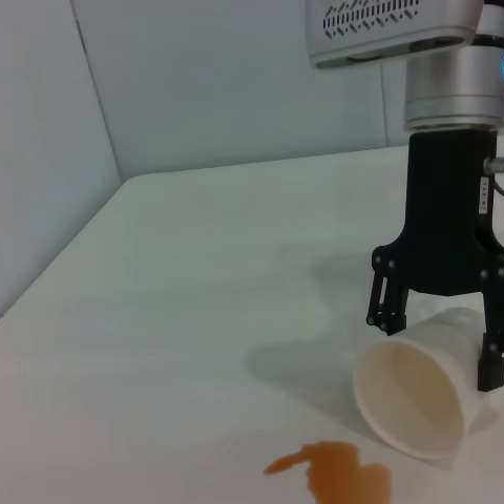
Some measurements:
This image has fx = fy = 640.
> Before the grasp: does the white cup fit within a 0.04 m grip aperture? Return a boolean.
False
